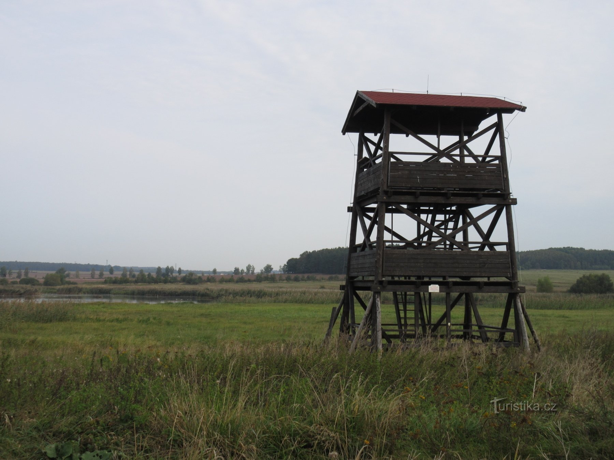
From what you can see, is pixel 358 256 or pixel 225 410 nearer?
pixel 225 410

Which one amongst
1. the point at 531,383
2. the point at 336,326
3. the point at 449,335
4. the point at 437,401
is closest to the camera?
the point at 437,401

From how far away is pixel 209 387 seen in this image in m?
7.70

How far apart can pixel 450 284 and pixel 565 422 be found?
8080 mm

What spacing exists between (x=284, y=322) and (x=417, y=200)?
48.9 ft

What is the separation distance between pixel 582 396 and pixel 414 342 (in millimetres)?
5489

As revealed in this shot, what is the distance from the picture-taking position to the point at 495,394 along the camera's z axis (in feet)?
27.4

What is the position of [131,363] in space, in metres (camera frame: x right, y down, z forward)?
(-3.23, 2.45, 9.18)

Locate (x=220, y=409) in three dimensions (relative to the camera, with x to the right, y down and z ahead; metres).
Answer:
(-1.19, 2.46, 6.86)

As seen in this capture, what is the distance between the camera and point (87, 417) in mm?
6320

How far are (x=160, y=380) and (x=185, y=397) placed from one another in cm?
125

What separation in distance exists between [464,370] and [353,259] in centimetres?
787

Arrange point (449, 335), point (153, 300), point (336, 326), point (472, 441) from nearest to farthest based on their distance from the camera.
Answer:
point (472, 441), point (449, 335), point (336, 326), point (153, 300)

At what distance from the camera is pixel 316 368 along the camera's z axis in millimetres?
8883

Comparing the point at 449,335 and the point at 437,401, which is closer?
the point at 437,401

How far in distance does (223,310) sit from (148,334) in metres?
16.1

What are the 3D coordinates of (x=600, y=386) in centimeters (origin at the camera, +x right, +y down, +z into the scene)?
(533, 285, 907)

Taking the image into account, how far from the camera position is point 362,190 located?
16.8m

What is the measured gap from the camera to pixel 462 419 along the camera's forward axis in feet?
22.7

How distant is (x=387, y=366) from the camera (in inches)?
385

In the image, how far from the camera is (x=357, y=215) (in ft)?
56.5

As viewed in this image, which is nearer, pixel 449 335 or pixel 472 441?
pixel 472 441

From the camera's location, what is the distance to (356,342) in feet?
45.3
